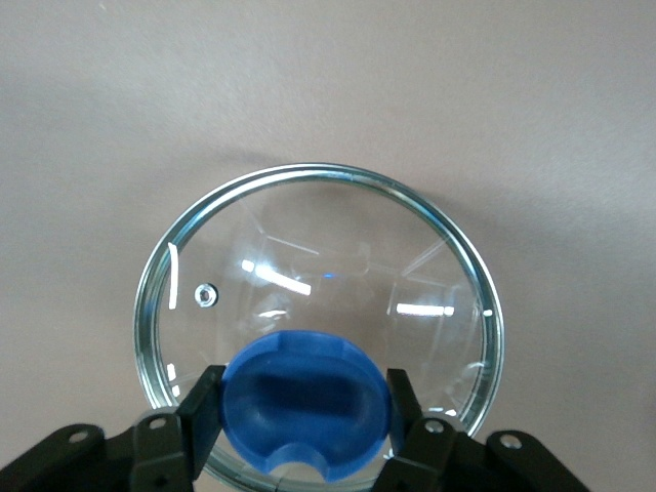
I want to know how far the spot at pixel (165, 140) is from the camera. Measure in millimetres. 245 millimetres from the camera.
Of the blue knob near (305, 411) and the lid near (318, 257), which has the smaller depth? The blue knob, by the look of it.
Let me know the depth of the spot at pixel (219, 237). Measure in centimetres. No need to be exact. The spot at pixel (219, 237) sits about 25 centimetres away.
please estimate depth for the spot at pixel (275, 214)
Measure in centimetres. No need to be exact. Close to 25 centimetres.
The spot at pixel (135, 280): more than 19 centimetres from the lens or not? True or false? true
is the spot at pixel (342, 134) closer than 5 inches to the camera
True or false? false
